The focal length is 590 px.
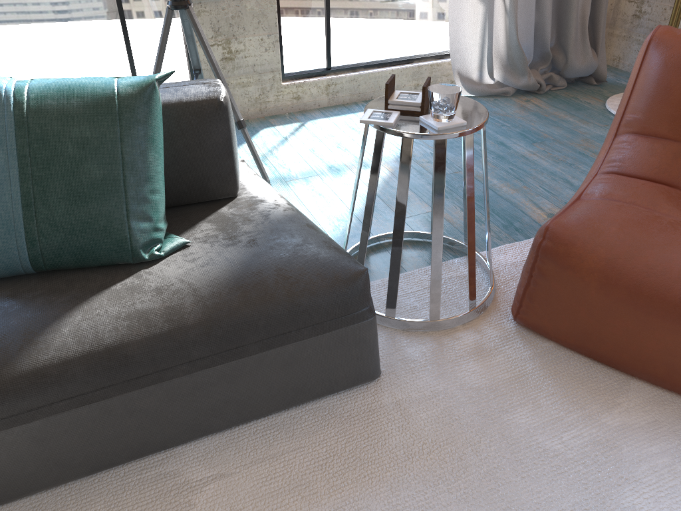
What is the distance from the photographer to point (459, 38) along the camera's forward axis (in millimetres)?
3500

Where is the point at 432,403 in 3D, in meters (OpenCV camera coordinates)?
(0.25, 0.40, 1.58)

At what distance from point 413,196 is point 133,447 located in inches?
62.3

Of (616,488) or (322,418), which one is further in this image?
(322,418)

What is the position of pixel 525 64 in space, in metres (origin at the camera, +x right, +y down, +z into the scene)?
(1.09, -1.13, 3.49)

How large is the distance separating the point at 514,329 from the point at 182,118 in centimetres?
116

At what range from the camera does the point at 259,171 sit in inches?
102

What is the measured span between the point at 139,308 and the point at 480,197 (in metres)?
1.64

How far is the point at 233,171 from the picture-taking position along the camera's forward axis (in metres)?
1.76

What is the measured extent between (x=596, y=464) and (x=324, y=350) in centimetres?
71

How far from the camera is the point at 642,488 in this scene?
135cm

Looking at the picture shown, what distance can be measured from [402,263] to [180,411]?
39.6 inches

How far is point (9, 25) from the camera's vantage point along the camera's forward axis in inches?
108

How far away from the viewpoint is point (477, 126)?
1608 millimetres

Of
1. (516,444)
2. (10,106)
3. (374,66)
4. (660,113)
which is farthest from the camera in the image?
(374,66)

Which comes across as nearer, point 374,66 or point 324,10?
point 324,10

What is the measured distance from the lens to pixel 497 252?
85.7 inches

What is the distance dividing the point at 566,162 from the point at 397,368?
165cm

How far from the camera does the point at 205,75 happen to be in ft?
10.3

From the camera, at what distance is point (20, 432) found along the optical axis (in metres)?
1.27

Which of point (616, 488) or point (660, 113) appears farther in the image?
point (660, 113)

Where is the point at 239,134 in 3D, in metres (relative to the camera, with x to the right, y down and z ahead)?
(-0.55, -0.65, 3.18)

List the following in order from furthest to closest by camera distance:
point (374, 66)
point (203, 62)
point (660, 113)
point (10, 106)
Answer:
point (374, 66)
point (203, 62)
point (660, 113)
point (10, 106)
